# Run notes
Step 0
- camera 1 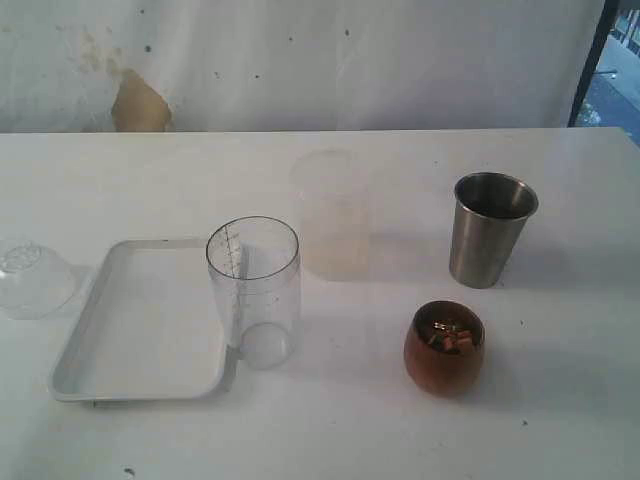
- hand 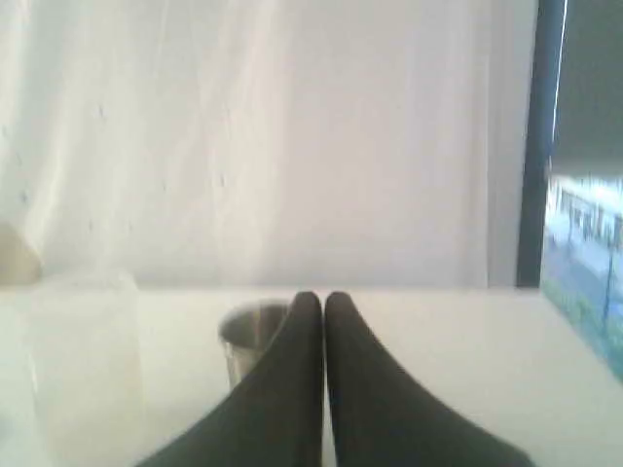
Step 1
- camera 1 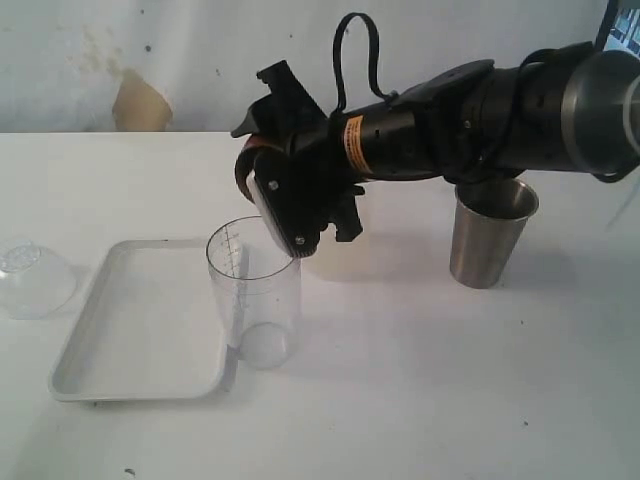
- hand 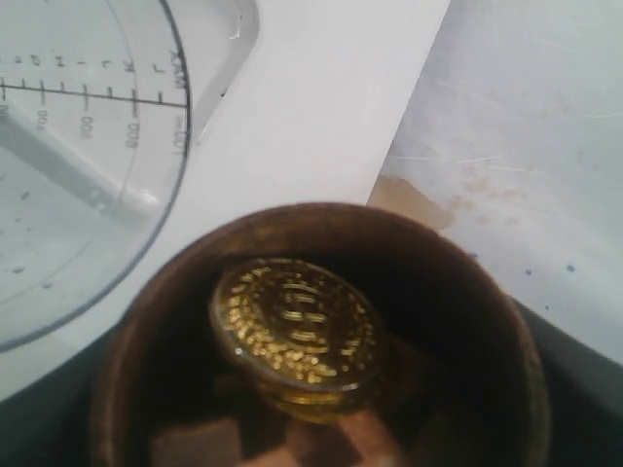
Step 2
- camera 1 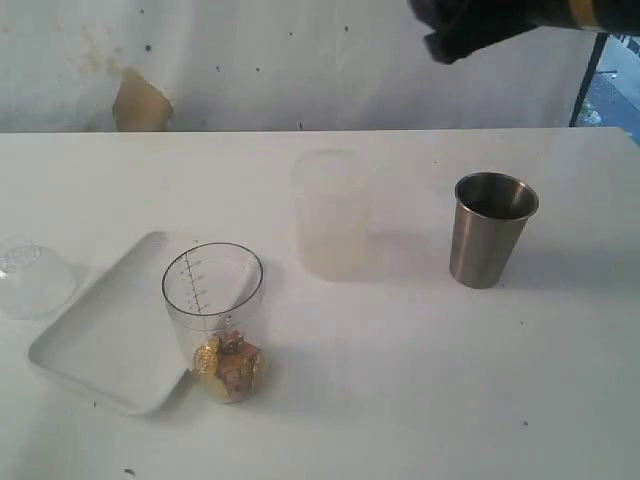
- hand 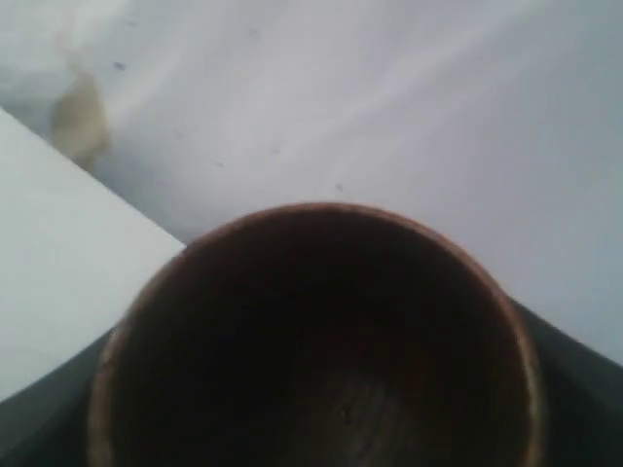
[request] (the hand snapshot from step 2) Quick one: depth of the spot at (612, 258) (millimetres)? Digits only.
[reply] 474
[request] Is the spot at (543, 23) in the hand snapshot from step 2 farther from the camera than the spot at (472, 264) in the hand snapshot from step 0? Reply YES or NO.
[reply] NO.
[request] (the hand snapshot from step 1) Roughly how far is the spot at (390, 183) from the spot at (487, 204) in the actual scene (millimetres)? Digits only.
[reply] 147
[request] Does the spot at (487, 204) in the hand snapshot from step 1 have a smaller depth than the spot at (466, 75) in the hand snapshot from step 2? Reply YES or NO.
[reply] NO.
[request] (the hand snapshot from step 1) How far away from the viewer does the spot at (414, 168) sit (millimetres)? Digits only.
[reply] 747
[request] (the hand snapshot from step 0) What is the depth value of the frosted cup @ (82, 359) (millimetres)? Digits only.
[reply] 417
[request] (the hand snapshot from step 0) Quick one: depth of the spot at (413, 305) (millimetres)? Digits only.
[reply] 751
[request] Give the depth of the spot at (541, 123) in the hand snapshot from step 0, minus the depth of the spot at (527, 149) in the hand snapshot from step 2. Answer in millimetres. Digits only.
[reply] 267
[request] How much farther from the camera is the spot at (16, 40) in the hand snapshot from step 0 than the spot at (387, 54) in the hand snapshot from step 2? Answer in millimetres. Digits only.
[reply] 263
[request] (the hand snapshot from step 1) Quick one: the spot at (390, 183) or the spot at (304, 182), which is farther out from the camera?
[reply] spot at (390, 183)
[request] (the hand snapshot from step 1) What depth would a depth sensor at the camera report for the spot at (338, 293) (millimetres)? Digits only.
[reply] 101
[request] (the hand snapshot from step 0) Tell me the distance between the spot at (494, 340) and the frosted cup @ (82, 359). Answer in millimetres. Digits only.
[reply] 495
